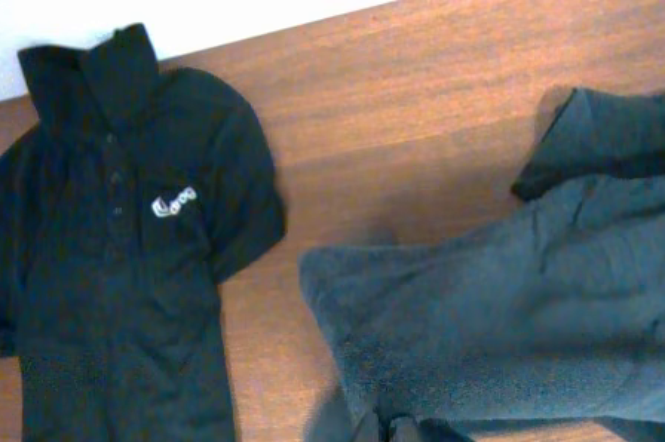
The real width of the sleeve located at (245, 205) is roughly 61 millimeters.
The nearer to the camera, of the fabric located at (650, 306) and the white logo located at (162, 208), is the fabric.
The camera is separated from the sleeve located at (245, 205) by 434 millimeters.
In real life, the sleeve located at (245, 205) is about 160 millimeters long.
